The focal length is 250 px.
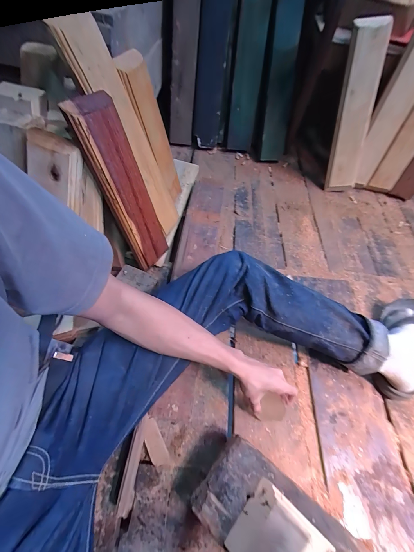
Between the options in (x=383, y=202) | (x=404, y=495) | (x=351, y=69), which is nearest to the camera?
(x=404, y=495)

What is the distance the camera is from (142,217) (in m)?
0.60

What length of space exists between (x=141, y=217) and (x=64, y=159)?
18.4cm

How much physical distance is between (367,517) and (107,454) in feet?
1.61

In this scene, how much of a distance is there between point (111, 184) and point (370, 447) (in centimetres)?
77.3

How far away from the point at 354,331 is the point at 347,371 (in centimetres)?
13.2

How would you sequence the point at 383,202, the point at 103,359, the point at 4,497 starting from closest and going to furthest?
the point at 4,497, the point at 103,359, the point at 383,202

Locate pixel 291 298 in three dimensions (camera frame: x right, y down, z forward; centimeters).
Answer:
(18.0, 4.7, 53.5)

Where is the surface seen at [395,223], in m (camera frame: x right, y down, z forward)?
(0.688, -0.190, 0.919)

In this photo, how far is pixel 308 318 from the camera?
0.53 m

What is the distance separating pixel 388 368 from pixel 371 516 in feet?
0.90

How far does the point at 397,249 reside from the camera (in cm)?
86.5

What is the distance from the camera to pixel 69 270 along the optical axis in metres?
0.27

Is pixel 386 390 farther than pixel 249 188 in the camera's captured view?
No

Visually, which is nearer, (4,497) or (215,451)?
(4,497)

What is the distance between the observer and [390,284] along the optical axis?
0.78m

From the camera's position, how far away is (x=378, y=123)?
840 mm

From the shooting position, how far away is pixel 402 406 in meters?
0.58

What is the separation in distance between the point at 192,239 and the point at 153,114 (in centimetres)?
33.2

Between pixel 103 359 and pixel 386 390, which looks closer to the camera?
pixel 103 359

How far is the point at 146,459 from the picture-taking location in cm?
51.3

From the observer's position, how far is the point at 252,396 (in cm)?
47.3

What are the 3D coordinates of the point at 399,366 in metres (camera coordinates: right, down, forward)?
(0.414, 0.195, 0.542)
